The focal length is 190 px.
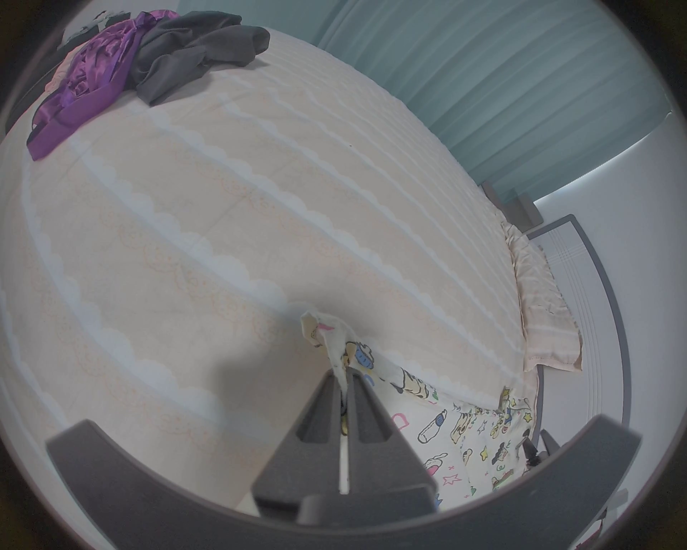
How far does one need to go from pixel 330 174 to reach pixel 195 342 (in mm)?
191

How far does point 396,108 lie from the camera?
1.748 feet

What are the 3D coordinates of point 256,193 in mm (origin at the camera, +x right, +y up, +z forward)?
(-70, 66, 133)

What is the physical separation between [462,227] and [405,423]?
392 mm

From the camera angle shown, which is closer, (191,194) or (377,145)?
(191,194)

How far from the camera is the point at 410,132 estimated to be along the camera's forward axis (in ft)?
1.51

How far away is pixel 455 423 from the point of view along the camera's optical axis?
141mm

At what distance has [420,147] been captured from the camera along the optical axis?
0.44 m

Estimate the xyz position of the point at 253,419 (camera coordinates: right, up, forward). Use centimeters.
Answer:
(-5.0, -8.1, 8.2)

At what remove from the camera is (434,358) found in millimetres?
176

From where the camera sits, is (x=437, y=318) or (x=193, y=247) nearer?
(x=193, y=247)

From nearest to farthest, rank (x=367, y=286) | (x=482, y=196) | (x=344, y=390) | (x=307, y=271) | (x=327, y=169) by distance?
(x=344, y=390) < (x=307, y=271) < (x=367, y=286) < (x=327, y=169) < (x=482, y=196)

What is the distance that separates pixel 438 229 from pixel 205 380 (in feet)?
1.10

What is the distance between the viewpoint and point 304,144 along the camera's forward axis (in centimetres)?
18.4

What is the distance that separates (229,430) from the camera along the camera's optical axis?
0.07 m

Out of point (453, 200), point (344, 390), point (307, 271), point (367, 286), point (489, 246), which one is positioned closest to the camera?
point (344, 390)

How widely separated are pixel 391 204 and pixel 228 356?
0.23m

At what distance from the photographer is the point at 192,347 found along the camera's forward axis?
3.20 inches

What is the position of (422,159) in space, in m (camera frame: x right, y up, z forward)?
(0.197, 0.287, 0.394)

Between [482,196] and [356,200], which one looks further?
[482,196]

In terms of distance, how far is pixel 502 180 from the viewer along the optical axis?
100.3 centimetres

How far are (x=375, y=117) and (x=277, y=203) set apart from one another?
1.290 ft

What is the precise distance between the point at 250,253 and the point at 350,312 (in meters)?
0.08
